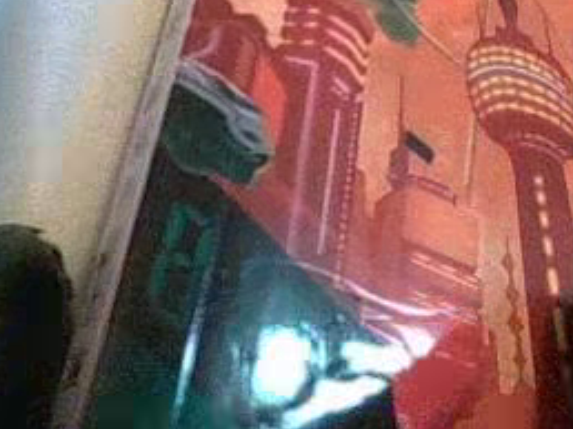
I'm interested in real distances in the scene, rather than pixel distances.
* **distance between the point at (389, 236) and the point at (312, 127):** 1.5 centimeters.
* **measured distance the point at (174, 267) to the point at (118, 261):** 0.5 centimeters.
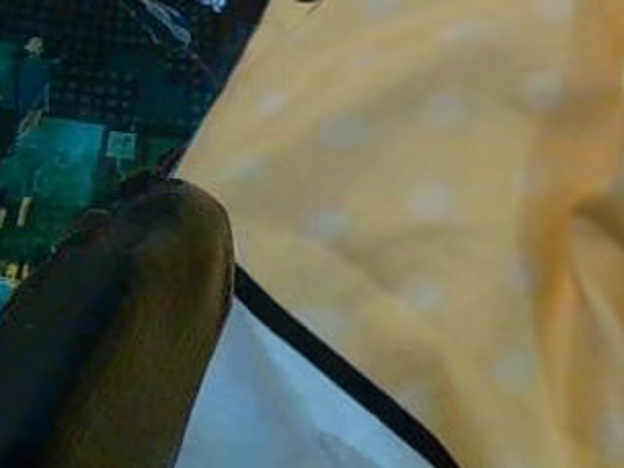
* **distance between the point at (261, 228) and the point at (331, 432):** 5.5 centimeters.
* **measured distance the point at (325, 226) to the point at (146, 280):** 14.2 centimeters.
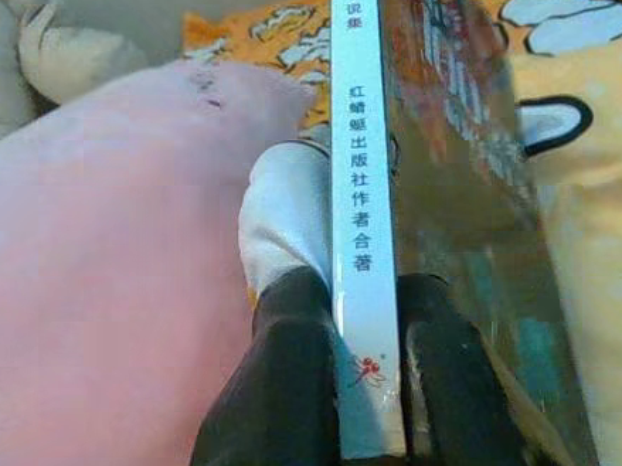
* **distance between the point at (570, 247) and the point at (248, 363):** 22.3 centimeters.
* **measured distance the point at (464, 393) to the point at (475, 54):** 19.8 centimeters.
